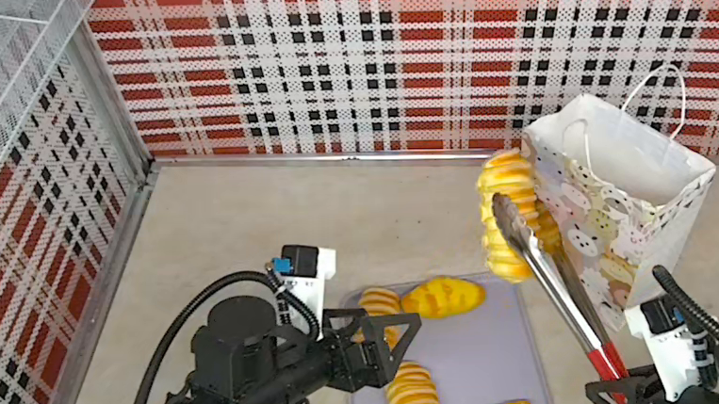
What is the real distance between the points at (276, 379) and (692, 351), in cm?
37.6
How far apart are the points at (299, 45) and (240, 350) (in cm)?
67.1
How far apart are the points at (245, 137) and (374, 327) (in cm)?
72.3
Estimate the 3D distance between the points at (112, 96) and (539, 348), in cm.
79.4
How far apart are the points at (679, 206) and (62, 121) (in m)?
0.90
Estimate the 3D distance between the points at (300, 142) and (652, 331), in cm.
82.6
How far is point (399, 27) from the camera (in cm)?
107.7
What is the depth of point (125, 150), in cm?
120.1
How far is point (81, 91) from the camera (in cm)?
109.6
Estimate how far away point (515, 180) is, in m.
0.74
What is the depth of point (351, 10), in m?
1.05
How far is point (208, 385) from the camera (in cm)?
57.2
